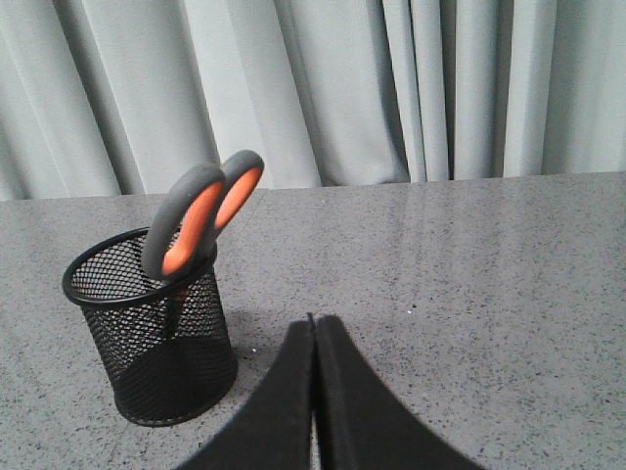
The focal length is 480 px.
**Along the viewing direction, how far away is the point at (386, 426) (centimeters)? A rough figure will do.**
It's 7cm away.

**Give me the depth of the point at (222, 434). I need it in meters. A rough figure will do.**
0.07m from the camera.

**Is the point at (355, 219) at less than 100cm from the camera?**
Yes

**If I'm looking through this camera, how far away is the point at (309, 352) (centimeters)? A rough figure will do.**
Around 9cm.

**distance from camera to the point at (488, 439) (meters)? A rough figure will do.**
Its depth is about 0.26m.

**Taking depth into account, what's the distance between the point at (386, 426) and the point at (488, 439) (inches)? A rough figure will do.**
About 9in, straight-line.

